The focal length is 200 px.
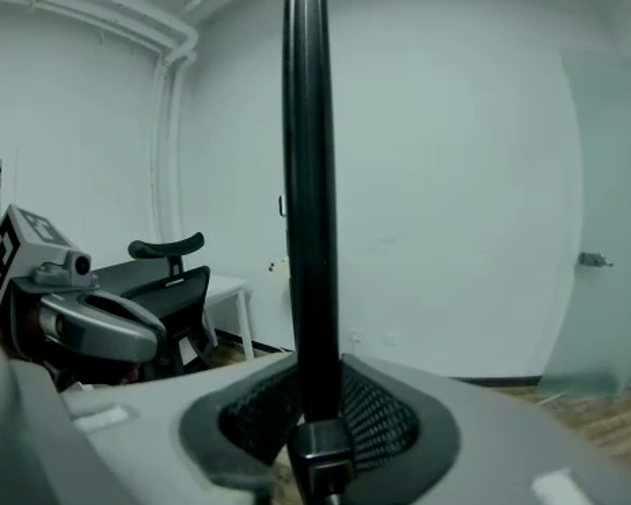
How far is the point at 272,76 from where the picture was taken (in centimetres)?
119.4

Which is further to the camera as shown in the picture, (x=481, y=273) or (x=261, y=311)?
(x=261, y=311)

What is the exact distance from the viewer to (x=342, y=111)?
106.7 centimetres

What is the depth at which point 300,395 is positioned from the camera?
91 millimetres

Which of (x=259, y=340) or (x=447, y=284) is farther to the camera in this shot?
(x=259, y=340)

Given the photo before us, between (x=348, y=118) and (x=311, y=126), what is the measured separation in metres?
1.246

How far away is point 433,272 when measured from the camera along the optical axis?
103.7 centimetres

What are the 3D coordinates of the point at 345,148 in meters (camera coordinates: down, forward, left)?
(-0.600, 1.102, -0.169)

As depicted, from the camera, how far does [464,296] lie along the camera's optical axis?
38.98 inches

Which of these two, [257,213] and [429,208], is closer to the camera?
[429,208]

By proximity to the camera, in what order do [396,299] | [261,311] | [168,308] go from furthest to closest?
1. [261,311]
2. [396,299]
3. [168,308]

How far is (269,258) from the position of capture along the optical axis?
1.450m

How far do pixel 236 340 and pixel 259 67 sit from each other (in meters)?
2.254

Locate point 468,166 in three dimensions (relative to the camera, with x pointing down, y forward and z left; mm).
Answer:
(-455, 872, -799)

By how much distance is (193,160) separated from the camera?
1.526 m

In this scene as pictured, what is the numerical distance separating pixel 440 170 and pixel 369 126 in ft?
1.493

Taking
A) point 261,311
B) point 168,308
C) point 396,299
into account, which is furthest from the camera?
point 261,311

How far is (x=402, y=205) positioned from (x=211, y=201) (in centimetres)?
140.7

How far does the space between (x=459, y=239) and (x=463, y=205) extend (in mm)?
182

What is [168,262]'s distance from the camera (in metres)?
0.828

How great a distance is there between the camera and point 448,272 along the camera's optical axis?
3.300ft

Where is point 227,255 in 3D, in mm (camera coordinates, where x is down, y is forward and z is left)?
(27, 1577, 706)

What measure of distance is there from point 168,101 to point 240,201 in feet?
3.938
